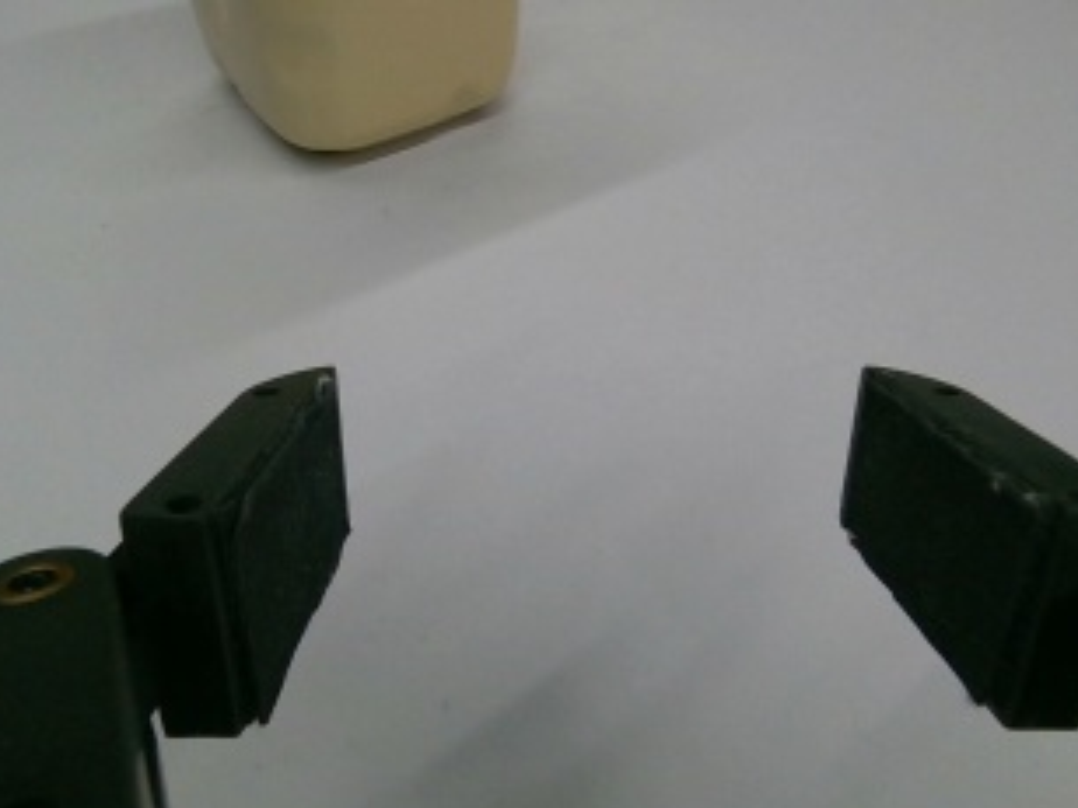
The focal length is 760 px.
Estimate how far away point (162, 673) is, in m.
0.073
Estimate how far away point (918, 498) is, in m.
0.089
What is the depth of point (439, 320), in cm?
19.6
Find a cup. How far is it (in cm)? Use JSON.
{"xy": [355, 64], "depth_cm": 20.7}
